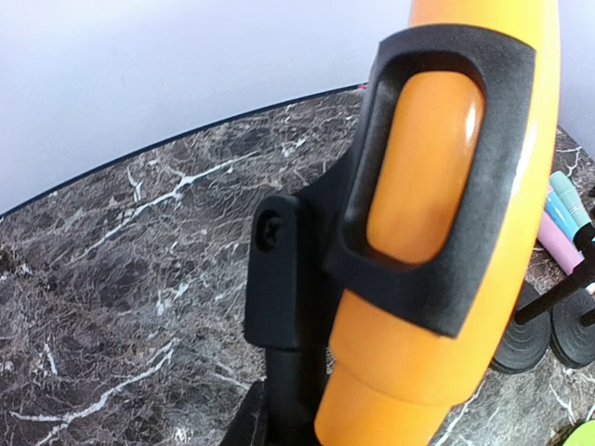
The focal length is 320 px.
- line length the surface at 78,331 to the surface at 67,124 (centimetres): 27.4
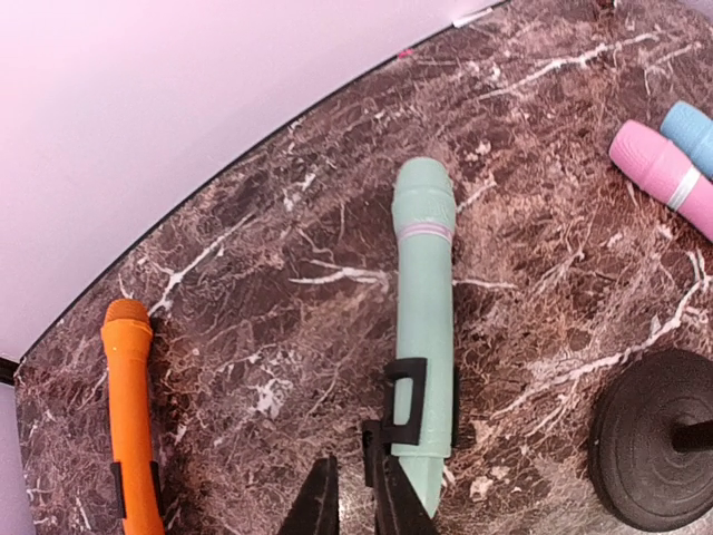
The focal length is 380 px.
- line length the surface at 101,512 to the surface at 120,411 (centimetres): 14.0
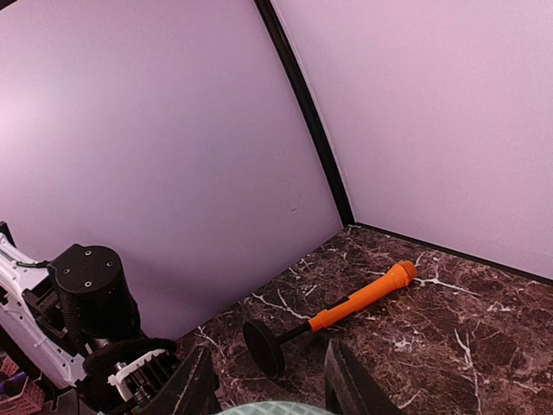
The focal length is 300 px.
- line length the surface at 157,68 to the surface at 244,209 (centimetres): 40.7
